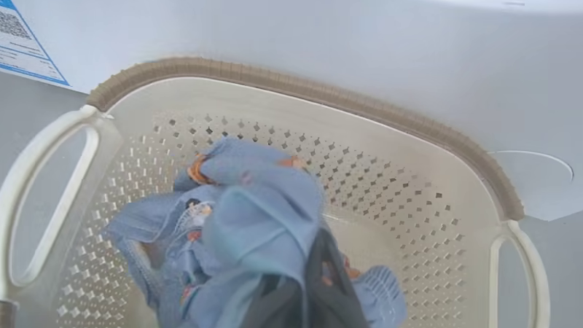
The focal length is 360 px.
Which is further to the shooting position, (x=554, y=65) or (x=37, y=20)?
(x=37, y=20)

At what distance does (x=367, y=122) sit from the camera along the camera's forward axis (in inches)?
9.94

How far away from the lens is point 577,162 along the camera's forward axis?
26.0 centimetres

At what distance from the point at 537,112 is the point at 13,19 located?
375 mm

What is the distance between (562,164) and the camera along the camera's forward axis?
10.57 inches

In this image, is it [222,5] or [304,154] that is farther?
[304,154]

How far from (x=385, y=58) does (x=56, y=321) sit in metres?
0.250

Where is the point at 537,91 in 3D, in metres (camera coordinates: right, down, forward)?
(0.149, -0.044, 0.207)

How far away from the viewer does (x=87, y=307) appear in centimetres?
23.7

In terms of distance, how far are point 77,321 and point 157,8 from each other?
0.203 meters

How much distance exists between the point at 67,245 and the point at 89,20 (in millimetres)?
151

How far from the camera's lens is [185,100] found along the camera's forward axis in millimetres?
257

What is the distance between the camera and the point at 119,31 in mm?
254

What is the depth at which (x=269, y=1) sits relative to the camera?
199mm

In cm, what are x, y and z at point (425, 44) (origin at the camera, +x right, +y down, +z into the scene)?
(7.5, -6.7, 19.8)

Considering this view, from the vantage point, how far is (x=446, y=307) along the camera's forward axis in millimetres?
260

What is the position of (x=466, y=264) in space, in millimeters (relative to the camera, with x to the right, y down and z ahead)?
(129, 74, 251)

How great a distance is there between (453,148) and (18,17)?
1.066ft

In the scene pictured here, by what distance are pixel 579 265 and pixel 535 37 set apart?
13.09 inches

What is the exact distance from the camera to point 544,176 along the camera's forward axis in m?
0.289

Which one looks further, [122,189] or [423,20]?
[122,189]
